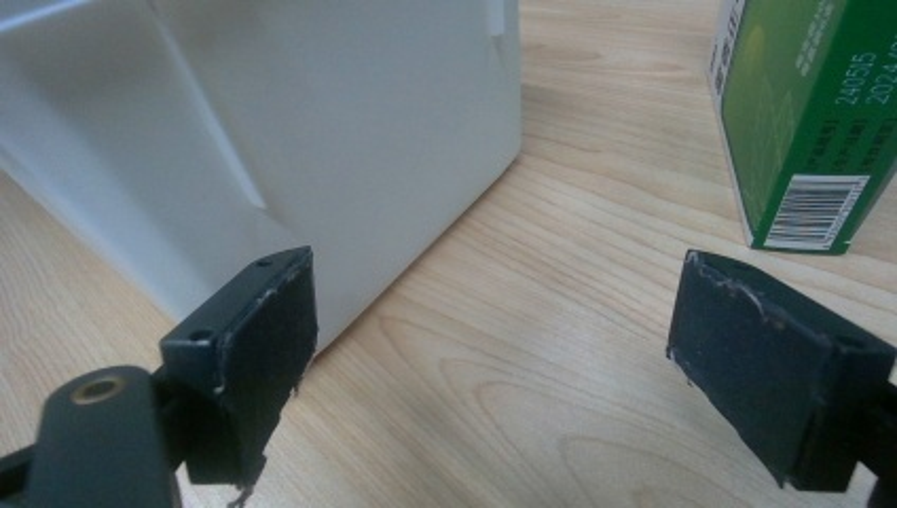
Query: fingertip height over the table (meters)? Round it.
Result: approx. 0.05 m
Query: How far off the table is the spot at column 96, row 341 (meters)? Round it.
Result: approx. 0.00 m
